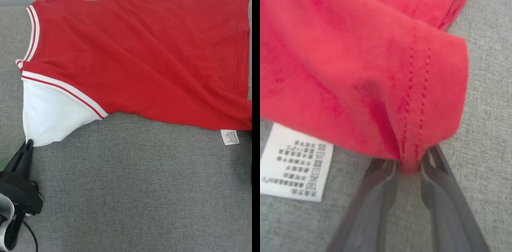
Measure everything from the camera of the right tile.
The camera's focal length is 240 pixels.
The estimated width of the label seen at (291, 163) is 27mm.
